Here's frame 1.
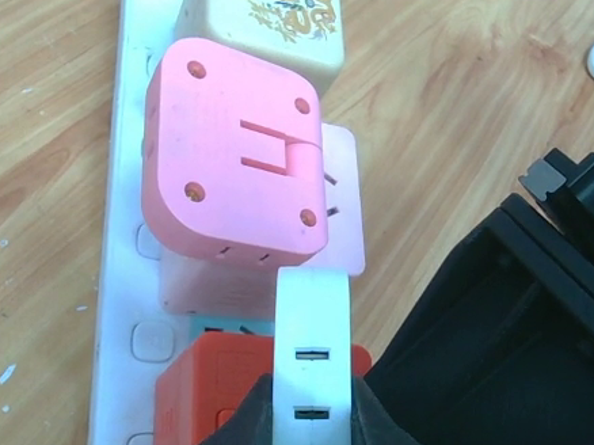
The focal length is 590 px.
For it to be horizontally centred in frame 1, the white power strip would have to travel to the right.
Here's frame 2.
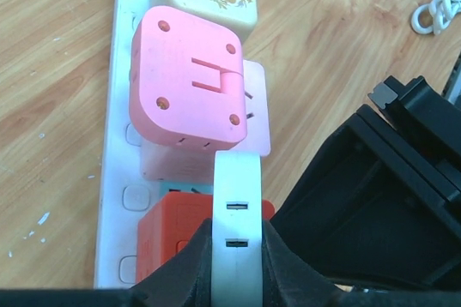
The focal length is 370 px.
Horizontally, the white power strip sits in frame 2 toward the left.
